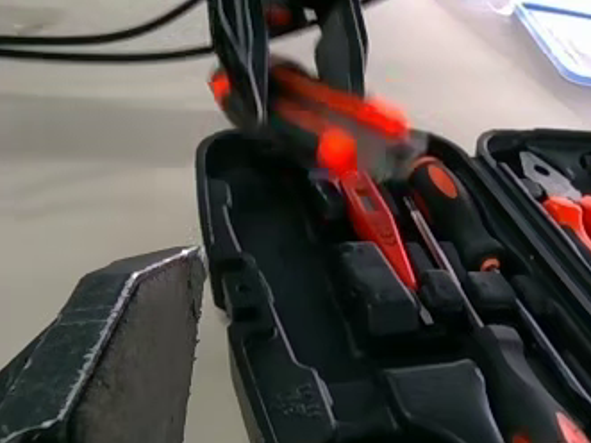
Determine whether the spot at (243,88) is located at a distance greater than 20 inches from the camera. Reply YES or NO.
=> NO
depth of the spot at (77,363)
=> 2.6 inches
The spot at (216,79) or the spot at (45,95), which one's closer?
=> the spot at (216,79)
Compute the depth of the spot at (486,424) in camera coordinates.
=> 8.4 inches
The spot at (349,397) is how far from the camera?
=> 9.0 inches
